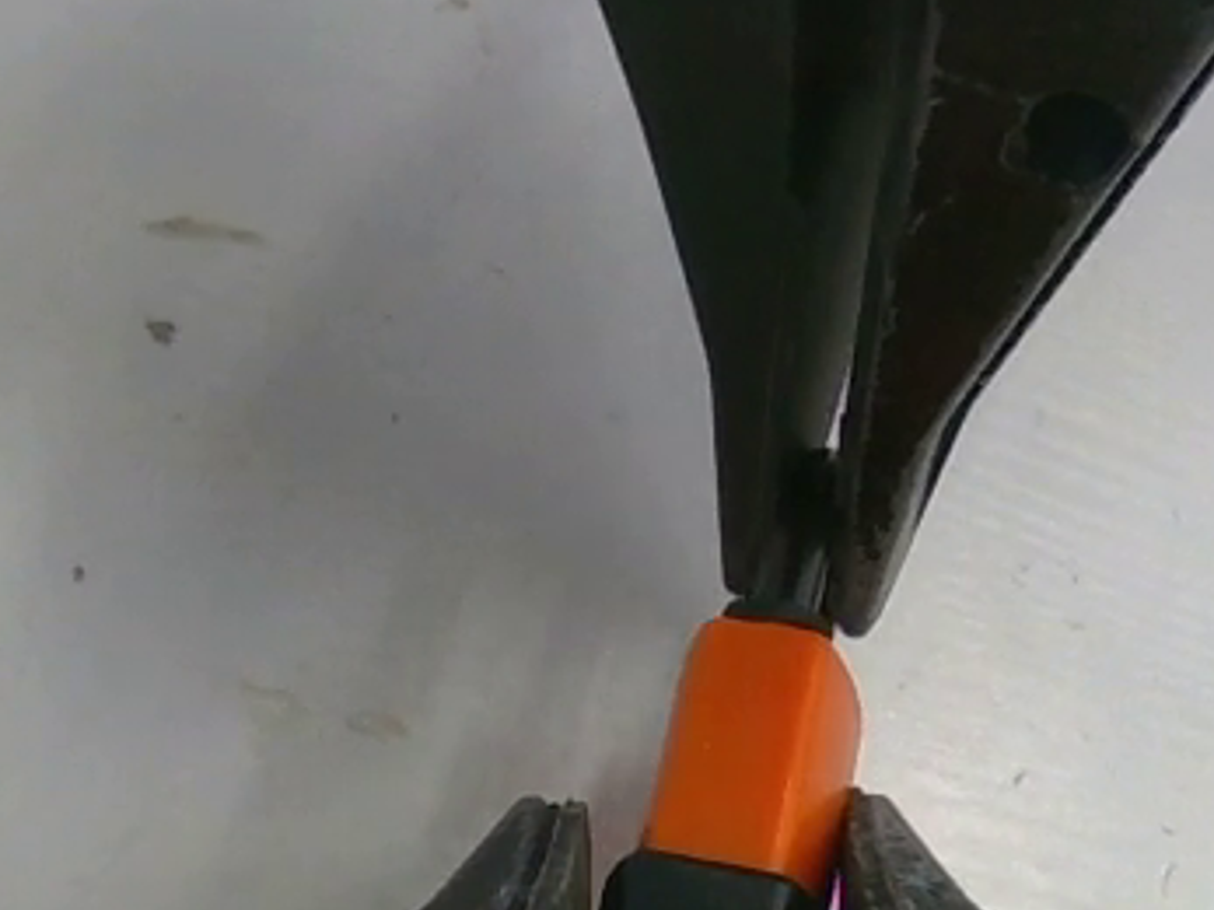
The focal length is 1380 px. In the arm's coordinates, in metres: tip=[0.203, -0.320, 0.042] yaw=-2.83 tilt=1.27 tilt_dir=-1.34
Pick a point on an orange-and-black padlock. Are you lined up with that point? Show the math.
Orange-and-black padlock: pixel (757, 740)
Going straight down, the gripper lands at: (716, 831)
Error right in the image ≈ -0.001 m
Error up in the image ≈ 0.003 m
Image right, in the arm's axes = (cos(yaw), sin(yaw)) = (cos(-2.83), sin(-2.83)) = (-0.952, -0.307)
Image up, in the arm's axes = (-sin(yaw), cos(yaw)) = (0.307, -0.952)
Move = error right * image right + error up * image up = -0.001 * (-0.952, -0.307) + 0.003 * (0.307, -0.952) = (0.002, -0.003) m
Goal = tip + move = (0.203, -0.320) + (0.002, -0.003) = (0.205, -0.323) m
Length of the move = sqrt(0.002^2 + (-0.003)^2) = 0.004 m
Lined up (within 0.02 m)? 0.004 < 0.02, so yes
